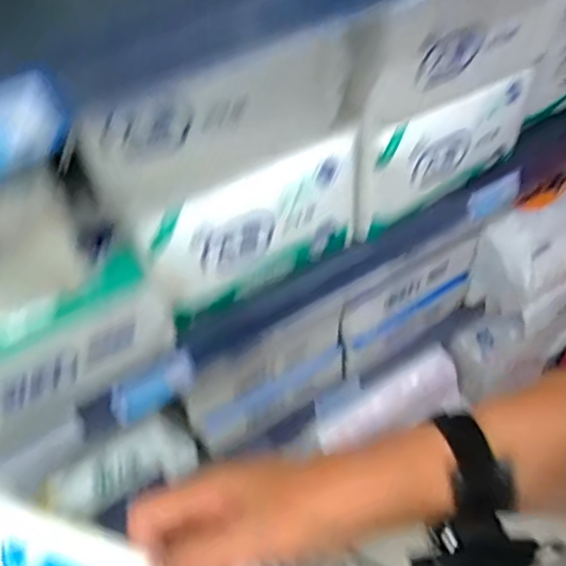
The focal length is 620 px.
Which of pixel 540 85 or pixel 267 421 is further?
pixel 267 421

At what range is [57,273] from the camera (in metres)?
0.52

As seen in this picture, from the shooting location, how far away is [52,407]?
0.58m

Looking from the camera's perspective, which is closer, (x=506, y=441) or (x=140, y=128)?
(x=506, y=441)

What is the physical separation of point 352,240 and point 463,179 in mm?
146

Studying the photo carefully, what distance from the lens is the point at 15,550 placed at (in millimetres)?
333

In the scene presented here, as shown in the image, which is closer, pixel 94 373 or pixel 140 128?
pixel 140 128

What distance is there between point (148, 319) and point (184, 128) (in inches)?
7.20

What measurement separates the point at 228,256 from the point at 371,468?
310mm

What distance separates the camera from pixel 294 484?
33.6 cm

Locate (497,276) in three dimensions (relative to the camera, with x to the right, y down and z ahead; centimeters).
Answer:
(32.0, -1.0, 93.1)

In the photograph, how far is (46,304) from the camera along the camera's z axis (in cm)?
52.3

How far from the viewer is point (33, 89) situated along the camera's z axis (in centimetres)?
34.9

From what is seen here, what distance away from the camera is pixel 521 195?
0.84 metres

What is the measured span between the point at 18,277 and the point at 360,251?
15.08 inches

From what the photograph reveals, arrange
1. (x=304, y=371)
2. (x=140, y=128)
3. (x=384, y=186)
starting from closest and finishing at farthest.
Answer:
(x=140, y=128), (x=384, y=186), (x=304, y=371)

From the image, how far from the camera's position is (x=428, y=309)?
926 mm

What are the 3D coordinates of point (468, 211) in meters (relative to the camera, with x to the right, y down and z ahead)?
(0.236, -0.091, 0.790)

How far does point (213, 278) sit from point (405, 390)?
0.50 meters

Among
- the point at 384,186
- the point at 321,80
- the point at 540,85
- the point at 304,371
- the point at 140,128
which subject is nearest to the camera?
the point at 140,128

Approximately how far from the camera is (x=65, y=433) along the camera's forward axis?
0.61 metres

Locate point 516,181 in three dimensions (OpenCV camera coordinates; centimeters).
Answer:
(30.3, -13.2, 80.5)

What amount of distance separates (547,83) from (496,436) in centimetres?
55.6
